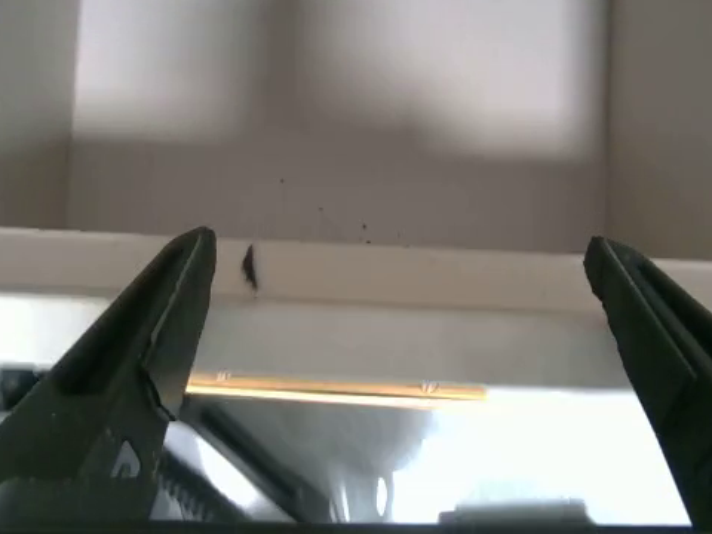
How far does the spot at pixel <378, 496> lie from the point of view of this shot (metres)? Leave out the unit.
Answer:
0.286
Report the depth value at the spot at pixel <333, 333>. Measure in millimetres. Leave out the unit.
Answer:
124
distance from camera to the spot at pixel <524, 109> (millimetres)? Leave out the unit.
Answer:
282
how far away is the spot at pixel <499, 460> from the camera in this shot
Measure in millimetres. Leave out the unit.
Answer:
283
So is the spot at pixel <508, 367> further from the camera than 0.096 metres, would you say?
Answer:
yes
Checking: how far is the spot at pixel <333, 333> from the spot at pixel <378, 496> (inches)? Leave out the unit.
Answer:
7.9
